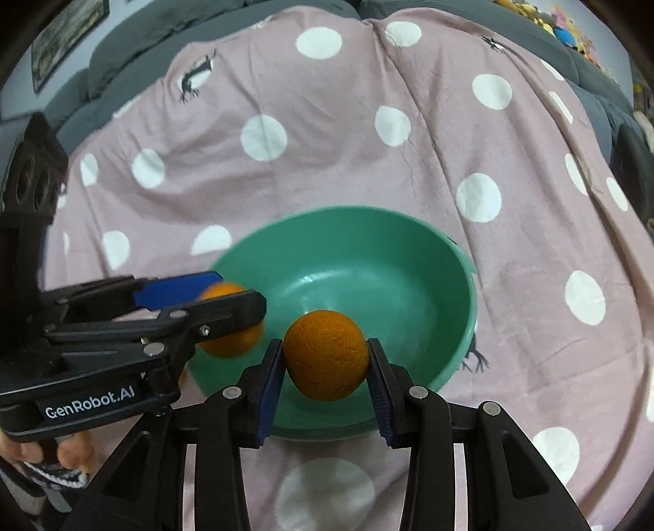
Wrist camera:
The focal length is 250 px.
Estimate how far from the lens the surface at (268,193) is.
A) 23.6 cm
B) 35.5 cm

B

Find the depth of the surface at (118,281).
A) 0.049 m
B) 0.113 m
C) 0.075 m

B

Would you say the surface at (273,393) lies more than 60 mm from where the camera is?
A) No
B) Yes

B

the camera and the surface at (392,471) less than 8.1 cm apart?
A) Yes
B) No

B

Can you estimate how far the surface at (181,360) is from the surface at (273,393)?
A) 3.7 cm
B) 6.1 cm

A

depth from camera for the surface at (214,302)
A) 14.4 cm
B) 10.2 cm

B

